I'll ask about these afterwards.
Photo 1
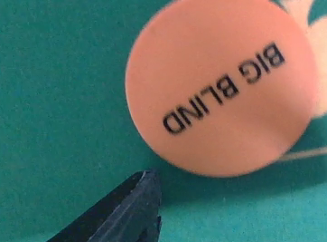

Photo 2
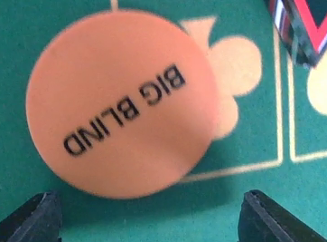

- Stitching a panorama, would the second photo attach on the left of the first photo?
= no
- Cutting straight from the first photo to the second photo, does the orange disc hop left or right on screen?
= left
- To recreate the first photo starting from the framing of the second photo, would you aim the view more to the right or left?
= left
